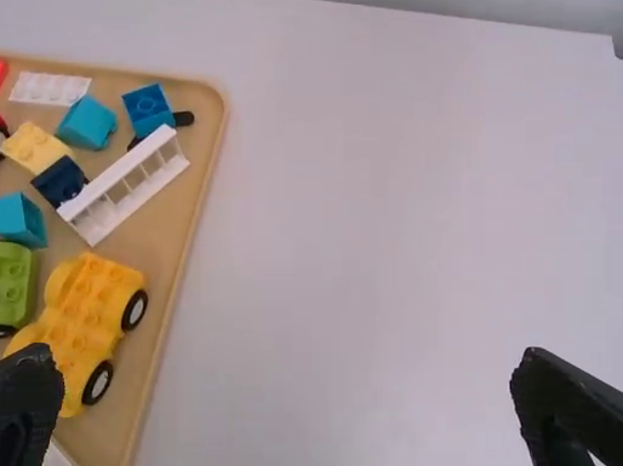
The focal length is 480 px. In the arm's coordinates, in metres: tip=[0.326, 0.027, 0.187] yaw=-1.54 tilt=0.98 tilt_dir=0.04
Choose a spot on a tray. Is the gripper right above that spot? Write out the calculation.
Tray: at (203, 104)
Going straight down, the gripper lands at: (292, 439)
Offset right in the image ≈ -0.071 m
Offset up in the image ≈ 0.255 m
Image right, in the arm's axes = (cos(yaw), sin(yaw)) = (cos(-1.54), sin(-1.54)) = (0.031, -1.000)
Image up, in the arm's axes = (-sin(yaw), cos(yaw)) = (1.000, 0.031)
Move = offset right * image right + offset up * image up = -0.071 * (0.031, -1.000) + 0.255 * (1.000, 0.031) = (0.253, 0.079) m
New position = tip + move = (0.326, 0.027) + (0.253, 0.079) = (0.579, 0.106) m
Distance to move = sqrt(0.253^2 + 0.079^2) = 0.265 m
Lined up (within 0.02 m)? 0.265 >= 0.02, so no
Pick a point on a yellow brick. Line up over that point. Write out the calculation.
Yellow brick: at (34, 147)
Going straight down, the gripper lands at: (292, 439)
Offset right in the image ≈ -0.194 m
Offset up in the image ≈ 0.200 m
Image right, in the arm's axes = (cos(yaw), sin(yaw)) = (cos(-1.54), sin(-1.54)) = (0.031, -1.000)
Image up, in the arm's axes = (-sin(yaw), cos(yaw)) = (1.000, 0.031)
Move = offset right * image right + offset up * image up = -0.194 * (0.031, -1.000) + 0.200 * (1.000, 0.031) = (0.194, 0.200) m
New position = tip + move = (0.326, 0.027) + (0.194, 0.200) = (0.520, 0.227) m
Distance to move = sqrt(0.194^2 + 0.200^2) = 0.279 m
Lined up already (within 0.02 m)? 0.279 >= 0.02, so no
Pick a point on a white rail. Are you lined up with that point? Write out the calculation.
White rail: at (124, 185)
Going straight down, the gripper lands at: (292, 439)
Offset right in the image ≈ -0.118 m
Offset up in the image ≈ 0.164 m
Image right, in the arm's axes = (cos(yaw), sin(yaw)) = (cos(-1.54), sin(-1.54)) = (0.031, -1.000)
Image up, in the arm's axes = (-sin(yaw), cos(yaw)) = (1.000, 0.031)
Move = offset right * image right + offset up * image up = -0.118 * (0.031, -1.000) + 0.164 * (1.000, 0.031) = (0.160, 0.123) m
New position = tip + move = (0.326, 0.027) + (0.160, 0.123) = (0.486, 0.150) m
Distance to move = sqrt(0.160^2 + 0.123^2) = 0.202 m
Lined up (within 0.02 m)? 0.202 >= 0.02, so no
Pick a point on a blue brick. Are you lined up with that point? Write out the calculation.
Blue brick: at (148, 108)
Going straight down, the gripper lands at: (292, 439)
Offset right in the image ≈ -0.111 m
Offset up in the image ≈ 0.237 m
Image right, in the arm's axes = (cos(yaw), sin(yaw)) = (cos(-1.54), sin(-1.54)) = (0.031, -1.000)
Image up, in the arm's axes = (-sin(yaw), cos(yaw)) = (1.000, 0.031)
Move = offset right * image right + offset up * image up = -0.111 * (0.031, -1.000) + 0.237 * (1.000, 0.031) = (0.234, 0.118) m
New position = tip + move = (0.326, 0.027) + (0.234, 0.118) = (0.560, 0.145) m
Distance to move = sqrt(0.234^2 + 0.118^2) = 0.262 m
Lined up (within 0.02 m)? 0.262 >= 0.02, so no
